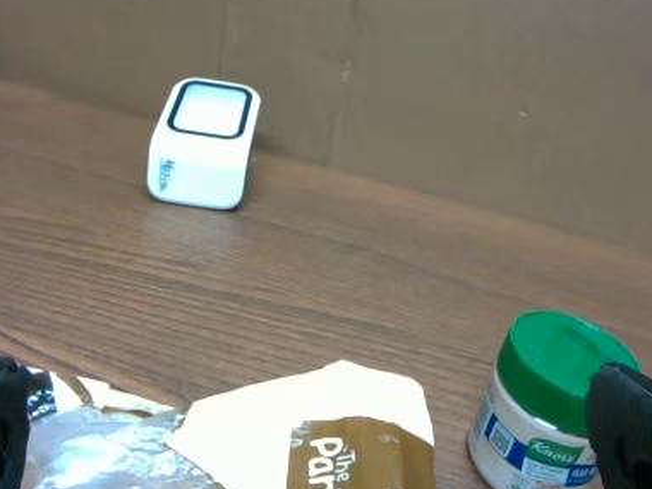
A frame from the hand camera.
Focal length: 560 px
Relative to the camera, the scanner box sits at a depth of 50.2 centimetres.
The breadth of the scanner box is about 9.0 centimetres.
